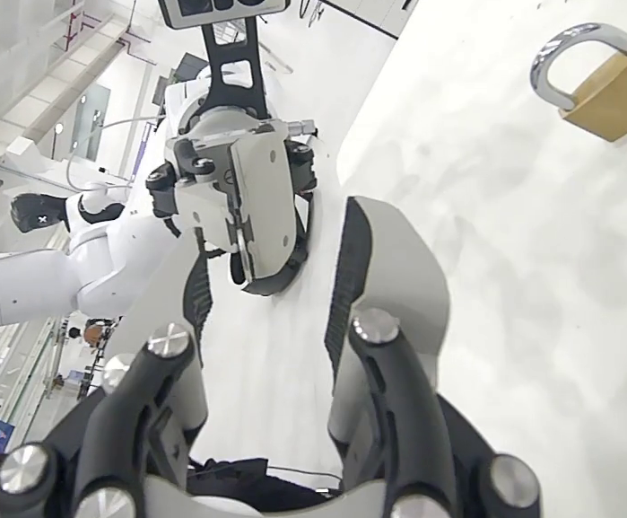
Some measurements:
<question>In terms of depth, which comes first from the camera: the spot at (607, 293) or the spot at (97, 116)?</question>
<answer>The spot at (607, 293)</answer>
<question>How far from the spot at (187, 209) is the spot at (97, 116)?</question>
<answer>About 6.749 metres</answer>
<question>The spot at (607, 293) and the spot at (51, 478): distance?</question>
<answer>About 0.220 metres</answer>
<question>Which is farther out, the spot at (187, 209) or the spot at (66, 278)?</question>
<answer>The spot at (66, 278)</answer>
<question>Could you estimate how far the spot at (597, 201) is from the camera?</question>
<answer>About 0.216 metres</answer>
